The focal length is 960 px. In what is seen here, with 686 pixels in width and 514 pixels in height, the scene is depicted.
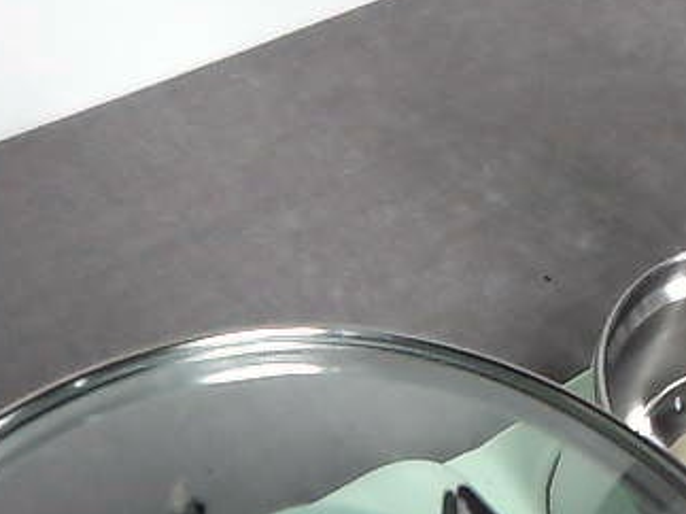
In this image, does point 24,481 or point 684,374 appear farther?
point 684,374

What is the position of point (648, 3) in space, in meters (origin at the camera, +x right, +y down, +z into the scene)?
(0.232, -0.193, 0.749)

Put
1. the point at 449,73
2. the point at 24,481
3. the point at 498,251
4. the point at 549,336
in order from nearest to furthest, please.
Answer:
the point at 24,481
the point at 549,336
the point at 498,251
the point at 449,73

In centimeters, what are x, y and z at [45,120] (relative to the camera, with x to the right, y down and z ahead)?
(-20.0, -9.2, 65.0)

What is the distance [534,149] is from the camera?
0.634m

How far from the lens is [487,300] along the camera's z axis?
1.789ft

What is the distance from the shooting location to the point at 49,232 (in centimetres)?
58.4

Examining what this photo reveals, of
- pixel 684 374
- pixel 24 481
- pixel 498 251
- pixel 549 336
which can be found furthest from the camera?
pixel 498 251

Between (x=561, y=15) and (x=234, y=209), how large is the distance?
0.310m

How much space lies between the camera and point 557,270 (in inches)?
22.12

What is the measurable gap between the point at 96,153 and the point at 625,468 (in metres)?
0.518

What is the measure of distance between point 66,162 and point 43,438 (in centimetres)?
48.9

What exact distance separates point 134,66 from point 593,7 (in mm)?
346

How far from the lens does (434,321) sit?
0.533 metres

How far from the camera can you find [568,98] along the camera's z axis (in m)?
0.669

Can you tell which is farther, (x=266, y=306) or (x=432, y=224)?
(x=432, y=224)

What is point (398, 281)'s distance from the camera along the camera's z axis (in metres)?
0.553

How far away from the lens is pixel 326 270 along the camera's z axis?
1.833 feet

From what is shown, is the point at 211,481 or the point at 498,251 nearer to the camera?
the point at 211,481

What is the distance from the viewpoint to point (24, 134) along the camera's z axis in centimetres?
64.7

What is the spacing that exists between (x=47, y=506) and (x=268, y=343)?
5.0cm

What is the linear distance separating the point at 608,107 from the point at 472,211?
0.143 metres

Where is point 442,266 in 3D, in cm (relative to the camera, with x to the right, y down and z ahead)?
(5.8, 0.6, 56.1)
